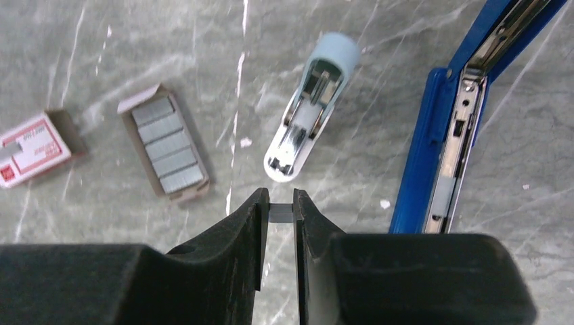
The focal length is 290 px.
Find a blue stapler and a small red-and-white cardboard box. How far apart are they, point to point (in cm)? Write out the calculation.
Blue stapler: pixel (511, 20), depth ≈ 14.0 cm
Small red-and-white cardboard box: pixel (40, 143), depth ≈ 21.8 cm
Difference across the image ≈ 29.9 cm
Depth difference = 21.8 - 14.0 = 7.8 cm
Total distance = √(difference across the image² + depth difference²) = √(29.9² + 7.8²) = 30.9 cm
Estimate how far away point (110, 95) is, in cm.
22.2
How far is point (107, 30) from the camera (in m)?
0.21
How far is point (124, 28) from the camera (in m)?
0.21
